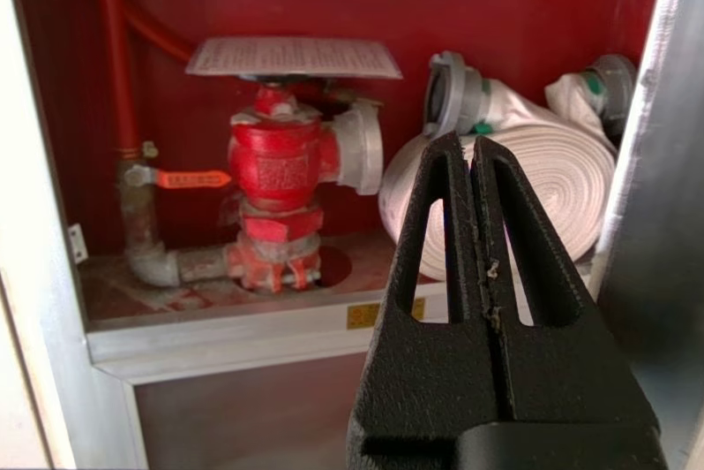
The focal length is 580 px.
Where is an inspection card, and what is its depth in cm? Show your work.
Pixel: (293, 58)
Edges: (190, 58), (393, 58)
Apparent size = 393 - 190 = 203 px
Real size: about 20.4 cm
Depth = focal length * real size / apparent size = 580 * 20.4 / 203 = 58.3 cm
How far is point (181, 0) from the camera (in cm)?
63.3
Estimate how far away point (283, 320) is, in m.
0.65
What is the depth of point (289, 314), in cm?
65.0
